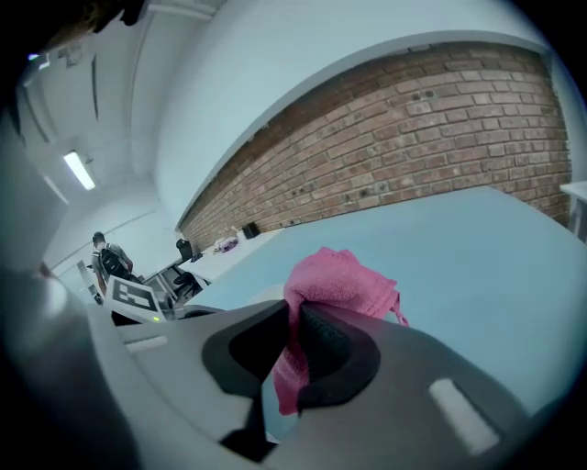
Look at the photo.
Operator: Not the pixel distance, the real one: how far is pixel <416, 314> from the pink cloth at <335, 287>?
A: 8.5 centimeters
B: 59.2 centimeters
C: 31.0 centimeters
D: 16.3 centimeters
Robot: D
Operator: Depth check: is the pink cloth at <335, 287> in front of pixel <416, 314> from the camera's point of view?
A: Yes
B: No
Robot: A
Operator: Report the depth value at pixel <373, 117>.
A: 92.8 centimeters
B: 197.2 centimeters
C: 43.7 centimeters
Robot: C
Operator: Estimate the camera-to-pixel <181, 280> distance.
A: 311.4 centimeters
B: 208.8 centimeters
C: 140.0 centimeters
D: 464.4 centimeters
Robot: B
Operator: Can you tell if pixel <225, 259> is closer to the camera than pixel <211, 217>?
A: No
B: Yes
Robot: B
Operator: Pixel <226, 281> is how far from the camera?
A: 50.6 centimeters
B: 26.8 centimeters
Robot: A
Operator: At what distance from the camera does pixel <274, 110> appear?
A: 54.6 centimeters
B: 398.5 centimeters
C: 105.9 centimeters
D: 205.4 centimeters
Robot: A
